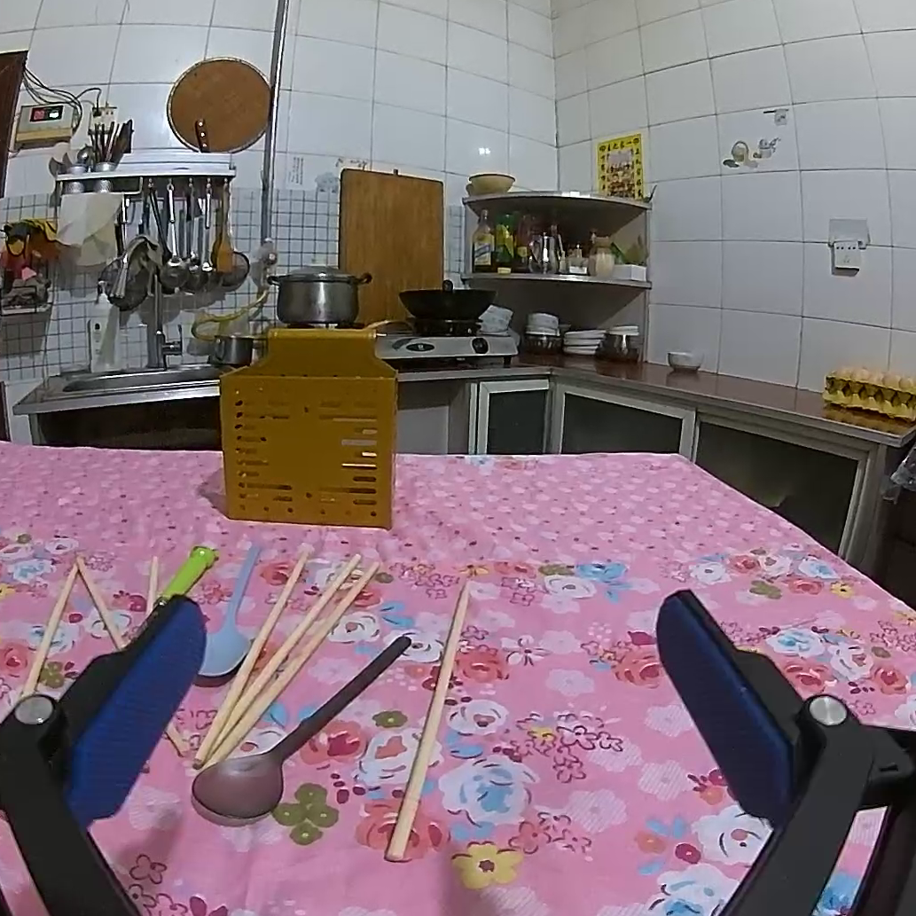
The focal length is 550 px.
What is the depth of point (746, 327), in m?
1.65
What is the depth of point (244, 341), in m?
1.62
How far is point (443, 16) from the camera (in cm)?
185.5
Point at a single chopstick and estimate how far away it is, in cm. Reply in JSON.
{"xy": [431, 718], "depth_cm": 23.8}
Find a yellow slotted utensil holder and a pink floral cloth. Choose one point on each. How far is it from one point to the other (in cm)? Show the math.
Yellow slotted utensil holder: pixel (309, 444), depth ≈ 45.7 cm
Pink floral cloth: pixel (604, 589), depth ≈ 36.8 cm
Difference across the image ≈ 25.0 cm
Depth difference = 45.7 - 36.8 = 8.9 cm
Total distance = √(difference across the image² + depth difference²) = √(25.0² + 8.9²) = 26.5 cm
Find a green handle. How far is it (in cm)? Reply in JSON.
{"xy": [186, 572], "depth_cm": 35.0}
